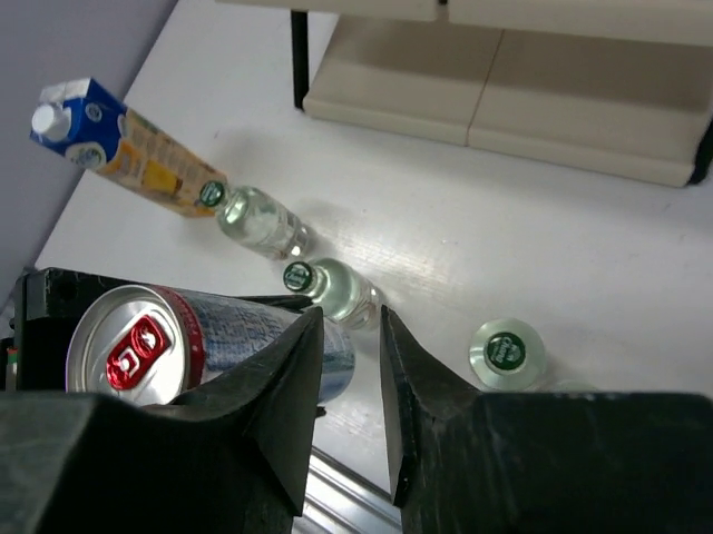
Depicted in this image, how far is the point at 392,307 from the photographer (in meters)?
0.517

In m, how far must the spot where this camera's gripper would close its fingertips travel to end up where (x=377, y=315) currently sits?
0.359

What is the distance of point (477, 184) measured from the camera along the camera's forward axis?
520 millimetres

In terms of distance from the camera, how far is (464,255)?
506 millimetres

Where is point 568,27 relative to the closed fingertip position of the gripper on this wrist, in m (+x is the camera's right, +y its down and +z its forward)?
(0.149, -0.187, 0.157)

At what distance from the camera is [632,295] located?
17.48 inches

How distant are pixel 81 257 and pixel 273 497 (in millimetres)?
742

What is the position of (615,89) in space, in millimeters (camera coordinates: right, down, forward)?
(272, -191, 472)

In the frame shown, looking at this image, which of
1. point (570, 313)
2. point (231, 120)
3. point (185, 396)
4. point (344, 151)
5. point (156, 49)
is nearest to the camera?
point (185, 396)

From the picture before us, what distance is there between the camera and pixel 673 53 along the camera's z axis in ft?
1.515

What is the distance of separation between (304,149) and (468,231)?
0.839 ft

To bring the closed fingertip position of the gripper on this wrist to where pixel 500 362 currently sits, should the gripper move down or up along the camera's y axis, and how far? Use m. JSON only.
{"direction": "down", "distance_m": 0.051}

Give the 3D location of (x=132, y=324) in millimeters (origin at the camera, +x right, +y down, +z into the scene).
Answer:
(-77, 20, 143)

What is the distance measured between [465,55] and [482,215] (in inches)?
8.01

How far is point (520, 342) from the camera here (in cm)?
31.0

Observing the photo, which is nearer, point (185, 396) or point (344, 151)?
point (185, 396)

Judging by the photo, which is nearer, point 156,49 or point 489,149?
point 489,149

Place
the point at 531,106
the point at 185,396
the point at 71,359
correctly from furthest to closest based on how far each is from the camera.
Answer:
the point at 531,106 > the point at 71,359 > the point at 185,396

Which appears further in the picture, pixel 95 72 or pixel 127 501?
pixel 95 72

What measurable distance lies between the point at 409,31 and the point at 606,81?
0.250 m

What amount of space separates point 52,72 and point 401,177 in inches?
21.55

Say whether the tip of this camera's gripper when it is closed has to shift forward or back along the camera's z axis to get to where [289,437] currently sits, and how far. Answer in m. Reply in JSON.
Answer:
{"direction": "back", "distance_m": 0.049}

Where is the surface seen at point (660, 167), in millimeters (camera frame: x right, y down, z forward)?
(302, -100, 444)

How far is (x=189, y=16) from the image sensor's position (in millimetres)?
742

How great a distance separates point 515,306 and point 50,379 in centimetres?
41.8

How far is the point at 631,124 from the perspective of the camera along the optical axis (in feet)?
1.503

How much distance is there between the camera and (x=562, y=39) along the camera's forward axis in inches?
19.82
